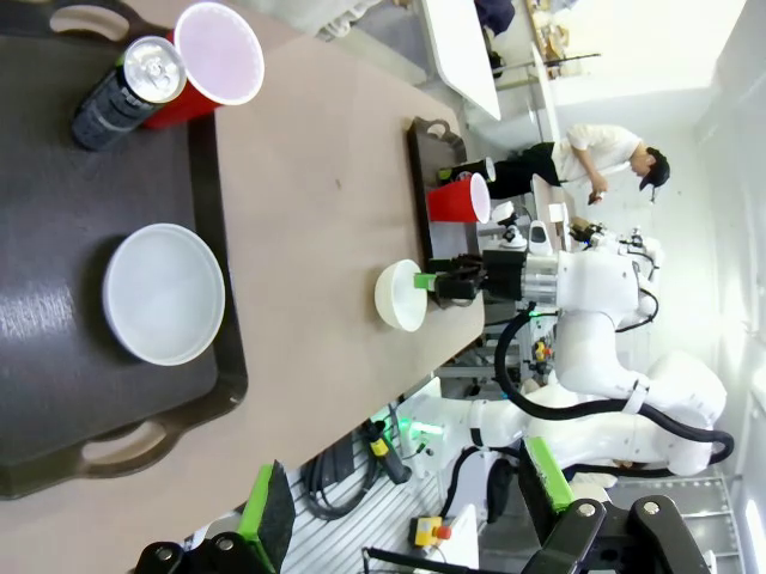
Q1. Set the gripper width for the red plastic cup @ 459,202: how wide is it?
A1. 7.9cm.

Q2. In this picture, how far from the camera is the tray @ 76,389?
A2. 29.1cm.

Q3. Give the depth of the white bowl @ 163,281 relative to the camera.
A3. 36.1cm.

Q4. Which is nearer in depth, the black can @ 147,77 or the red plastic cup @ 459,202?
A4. The black can.

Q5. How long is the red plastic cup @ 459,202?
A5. 12.8cm.

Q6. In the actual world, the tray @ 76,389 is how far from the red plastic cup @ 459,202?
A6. 70.5cm.

